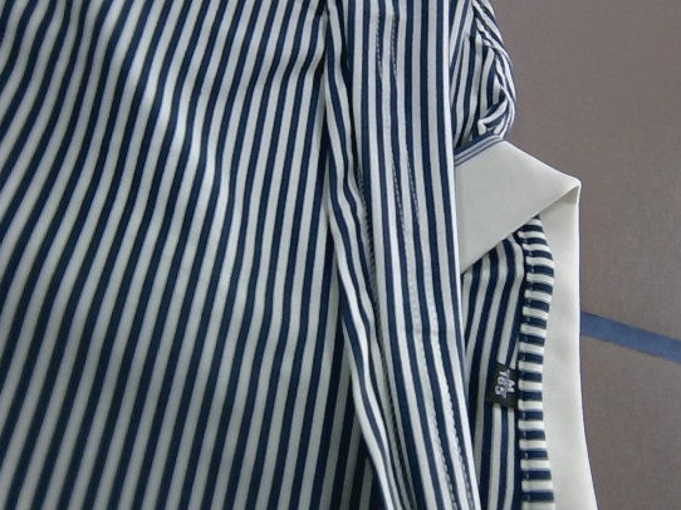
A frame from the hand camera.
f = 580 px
What's the distance to the surface at (430, 294) from the camera position (cm)?
=> About 20.1 centimeters
Distance from camera: which is greater, the surface at (300, 450) or the surface at (309, 60)?
=> The surface at (309, 60)
Please tell me the depth of the surface at (160, 201) as seen from the camera. Give it in cm.
=> About 19.0 centimeters
Which one is less deep in the scene, the surface at (633, 495) or the surface at (587, 14)?
=> The surface at (633, 495)
How far do you reckon the surface at (160, 201) is from the surface at (616, 359) (cm)?
=> About 18.7 centimeters
What's the distance to the surface at (616, 359) from the camera position (cm)?
=> About 23.6 centimeters
Using depth, how far is the surface at (430, 294) from the surface at (300, 450) (cm)?
=> About 6.7 centimeters
Quick check: how far is the surface at (633, 495) from the surface at (309, 60) (cm)?
=> About 20.8 centimeters
